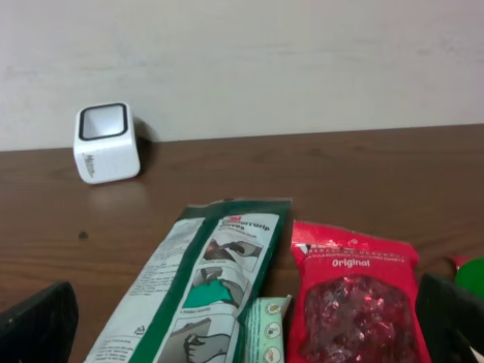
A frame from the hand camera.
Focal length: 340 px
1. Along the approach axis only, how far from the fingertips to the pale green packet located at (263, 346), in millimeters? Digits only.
93
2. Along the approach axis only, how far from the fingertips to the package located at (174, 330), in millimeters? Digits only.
104
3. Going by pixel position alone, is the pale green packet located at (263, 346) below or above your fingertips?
below
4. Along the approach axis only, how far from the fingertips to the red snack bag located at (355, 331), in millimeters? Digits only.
100
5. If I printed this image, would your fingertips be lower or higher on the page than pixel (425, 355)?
higher
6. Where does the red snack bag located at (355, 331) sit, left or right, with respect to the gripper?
right
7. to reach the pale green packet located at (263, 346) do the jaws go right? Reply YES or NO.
YES
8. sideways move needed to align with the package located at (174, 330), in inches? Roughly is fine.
left by 2
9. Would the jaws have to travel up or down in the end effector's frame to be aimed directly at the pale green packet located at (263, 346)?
down
